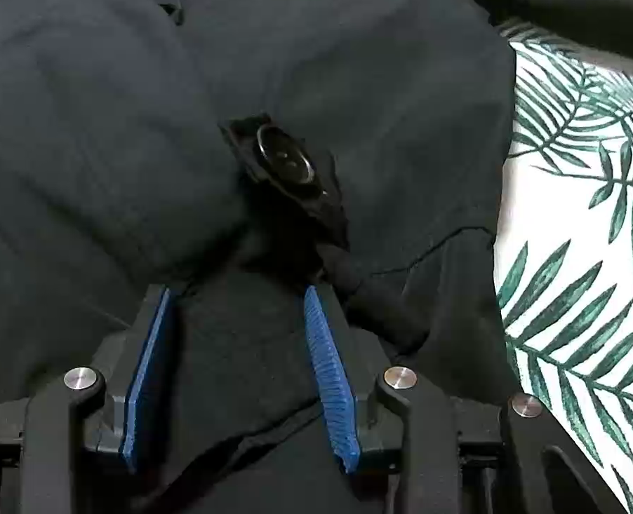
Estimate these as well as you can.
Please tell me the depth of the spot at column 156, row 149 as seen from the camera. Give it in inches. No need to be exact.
5 in
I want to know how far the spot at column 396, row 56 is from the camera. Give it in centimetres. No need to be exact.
18 cm
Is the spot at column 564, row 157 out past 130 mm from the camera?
Yep
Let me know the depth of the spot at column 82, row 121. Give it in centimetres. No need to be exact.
15 cm
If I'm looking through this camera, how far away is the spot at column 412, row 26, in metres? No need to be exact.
0.19 m
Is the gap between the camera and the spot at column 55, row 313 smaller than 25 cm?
Yep
